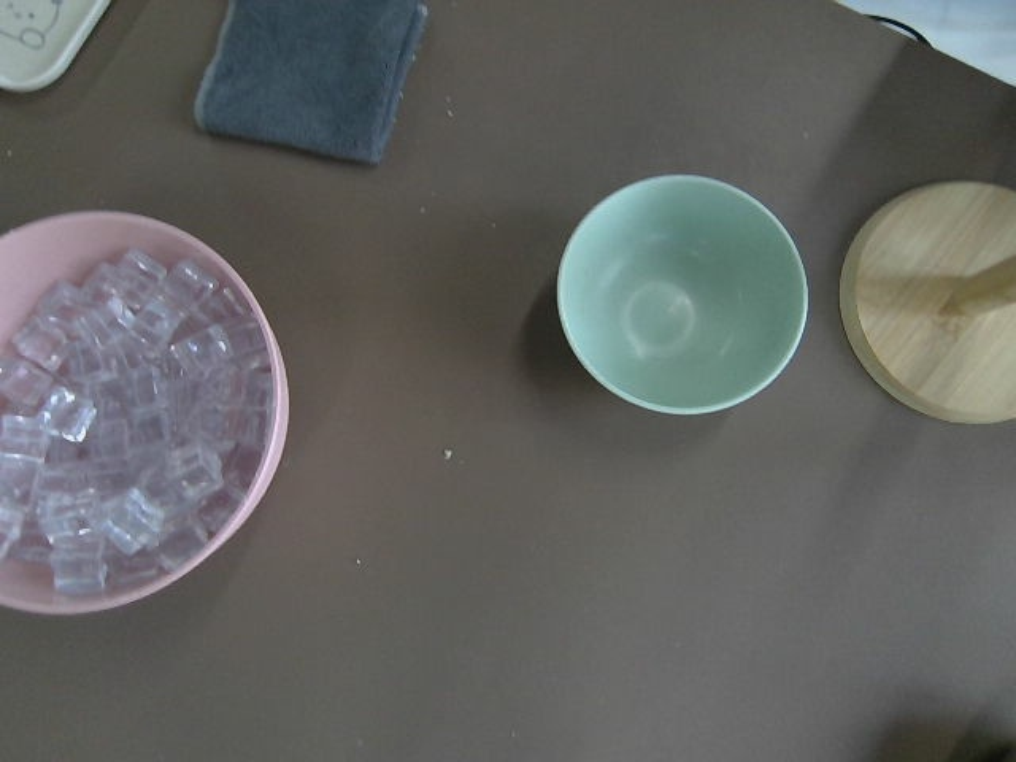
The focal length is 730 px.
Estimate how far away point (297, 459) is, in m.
0.44
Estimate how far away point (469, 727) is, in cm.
41.8
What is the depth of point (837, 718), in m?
0.41
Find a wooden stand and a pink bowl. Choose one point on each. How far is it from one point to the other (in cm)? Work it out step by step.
Wooden stand: pixel (929, 269), depth ≈ 44.0 cm
Pink bowl: pixel (57, 246), depth ≈ 38.4 cm
Gap across the image ≈ 48.9 cm
Depth gap = 44.0 - 38.4 = 5.6 cm
Total distance = sqrt(gap across the image^2 + depth gap^2) = sqrt(48.9^2 + 5.6^2) = 49.2 cm
